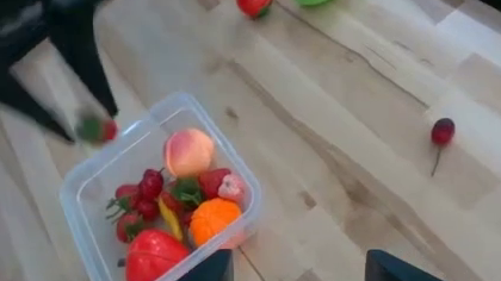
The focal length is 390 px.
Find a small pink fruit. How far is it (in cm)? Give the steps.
Pixel: (187, 148)
Endpoints: (163, 156), (214, 147)
Size in the image = sqrt((214 - 163)^2 + (156 - 147)^2) = 52 px
Physical size ≈ 5.1 cm
Distance = focal length * physical size / size in the image = 390 * 5.1 / 52 = 38.2 cm
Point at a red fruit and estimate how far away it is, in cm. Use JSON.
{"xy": [209, 179], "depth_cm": 38.3}
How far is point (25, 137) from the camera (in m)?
0.538
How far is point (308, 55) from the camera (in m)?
0.446
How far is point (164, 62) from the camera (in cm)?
51.2
